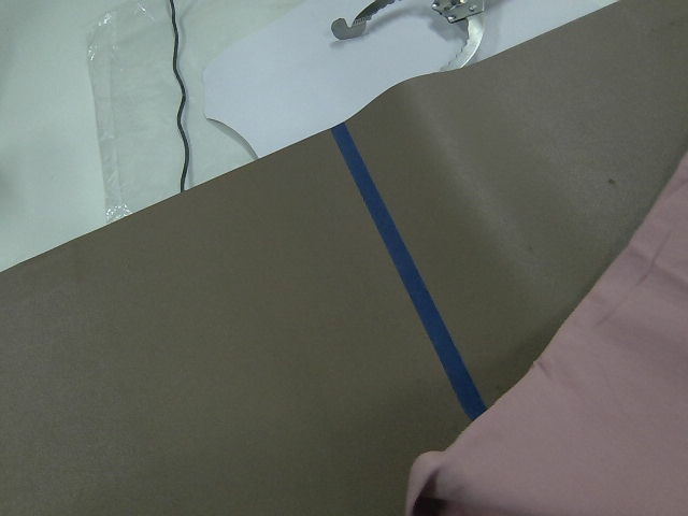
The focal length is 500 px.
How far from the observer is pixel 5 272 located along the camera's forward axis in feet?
1.10

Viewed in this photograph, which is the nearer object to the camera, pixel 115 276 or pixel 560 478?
pixel 560 478

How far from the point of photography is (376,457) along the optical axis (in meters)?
0.24

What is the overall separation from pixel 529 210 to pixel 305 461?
17.7 cm

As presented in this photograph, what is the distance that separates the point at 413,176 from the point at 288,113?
22.2cm

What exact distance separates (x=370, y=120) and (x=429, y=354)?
15.7 centimetres

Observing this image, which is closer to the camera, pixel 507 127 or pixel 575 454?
pixel 575 454

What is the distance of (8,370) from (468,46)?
1.440 feet

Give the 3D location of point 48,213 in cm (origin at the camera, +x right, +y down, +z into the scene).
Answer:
(-29.4, -4.7, 49.7)

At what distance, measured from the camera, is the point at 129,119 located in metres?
0.53

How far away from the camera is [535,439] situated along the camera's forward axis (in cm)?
22.6

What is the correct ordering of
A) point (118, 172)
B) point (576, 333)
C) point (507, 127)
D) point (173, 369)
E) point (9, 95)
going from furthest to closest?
point (9, 95) > point (118, 172) > point (507, 127) > point (173, 369) > point (576, 333)

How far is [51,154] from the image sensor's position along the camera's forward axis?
534 mm

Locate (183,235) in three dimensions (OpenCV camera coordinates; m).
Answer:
(-0.103, -0.016, 0.319)

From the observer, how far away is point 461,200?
287 millimetres

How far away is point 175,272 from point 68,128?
34.5 cm

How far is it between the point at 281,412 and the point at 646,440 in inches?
6.63

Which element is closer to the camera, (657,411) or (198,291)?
(657,411)

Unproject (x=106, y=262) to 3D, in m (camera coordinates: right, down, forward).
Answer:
(-0.153, 0.001, 0.322)

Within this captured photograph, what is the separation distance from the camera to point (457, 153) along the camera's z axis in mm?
301

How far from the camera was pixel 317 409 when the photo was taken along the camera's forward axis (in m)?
0.25

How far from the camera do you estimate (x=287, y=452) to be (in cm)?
24.8

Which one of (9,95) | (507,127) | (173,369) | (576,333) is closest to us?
(576,333)
